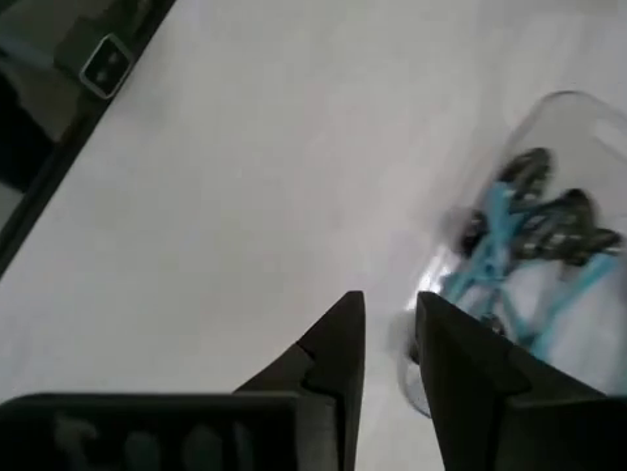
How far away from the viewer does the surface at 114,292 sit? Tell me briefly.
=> 386mm, roughly.
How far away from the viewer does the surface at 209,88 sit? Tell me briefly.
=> 401mm, roughly.
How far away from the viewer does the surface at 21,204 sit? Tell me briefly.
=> 394mm, roughly.
